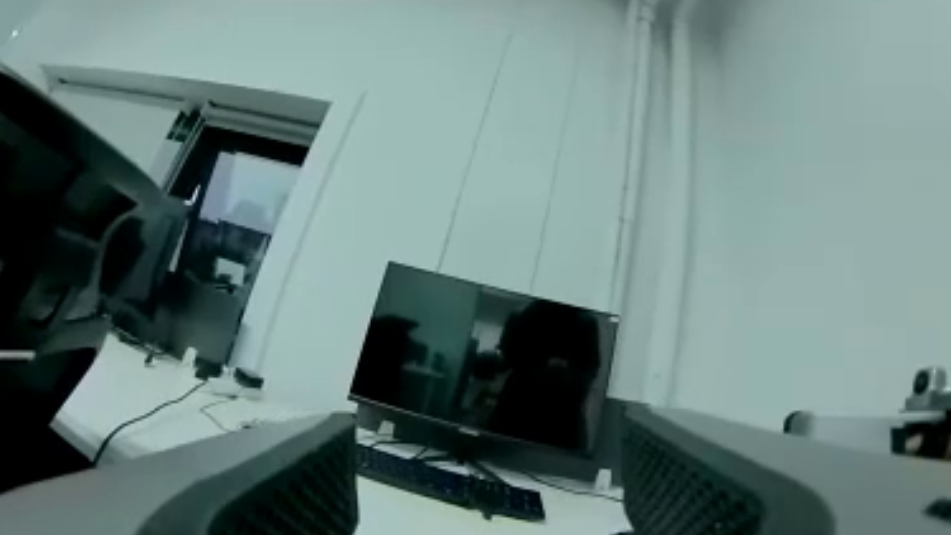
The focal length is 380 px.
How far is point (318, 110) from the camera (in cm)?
138.1
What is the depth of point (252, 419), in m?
0.746
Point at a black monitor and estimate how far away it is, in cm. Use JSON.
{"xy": [467, 356], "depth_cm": 90.6}
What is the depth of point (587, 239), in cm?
128.3
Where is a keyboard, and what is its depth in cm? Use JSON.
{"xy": [485, 495], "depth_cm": 67.5}
